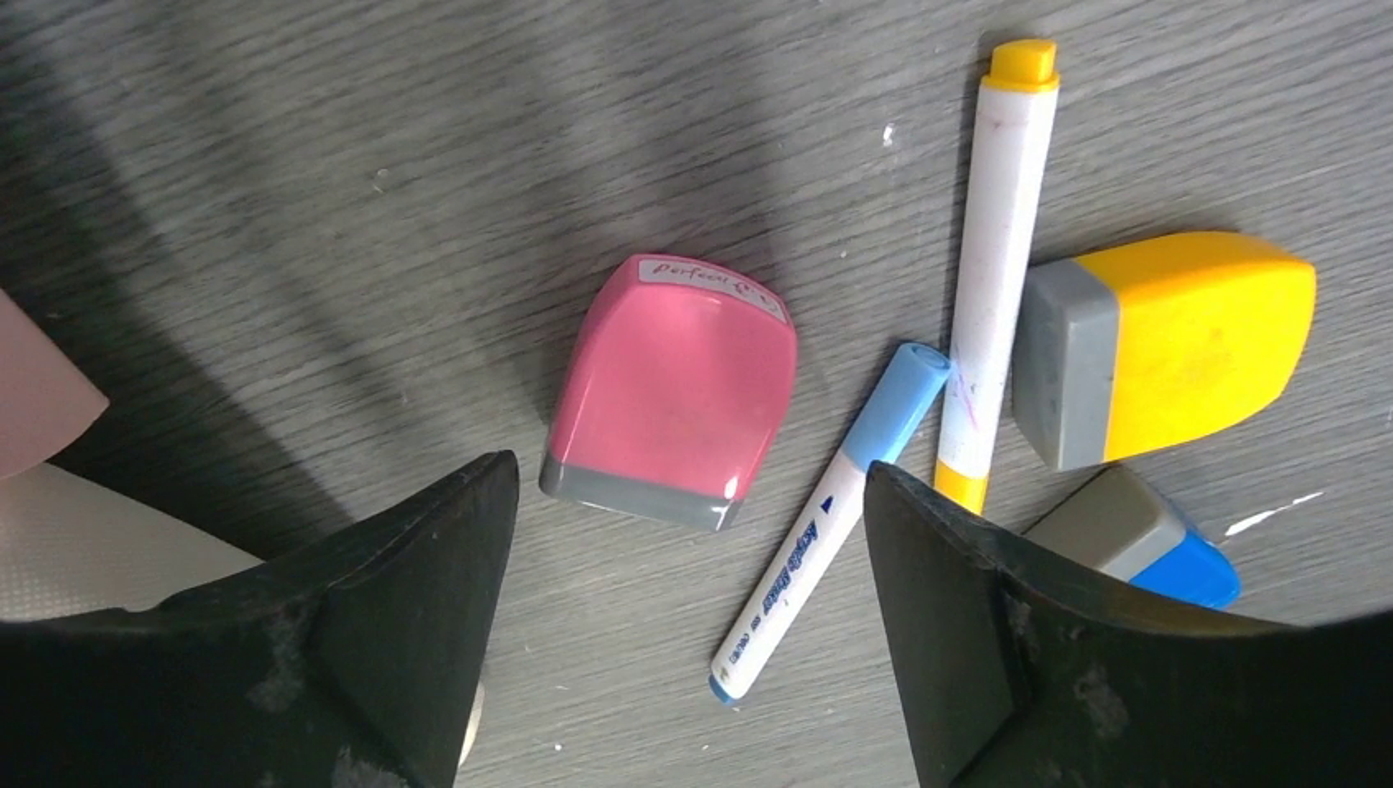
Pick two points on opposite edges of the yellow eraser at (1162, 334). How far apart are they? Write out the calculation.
Real size ≈ 4.4 cm
Opposite edges: (1141, 242), (1186, 440)
Size in the image = √((1186 − 1141)² + (440 − 242)²) = 203 px
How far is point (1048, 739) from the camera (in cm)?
7.2
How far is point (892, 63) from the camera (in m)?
0.12
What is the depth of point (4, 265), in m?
0.13
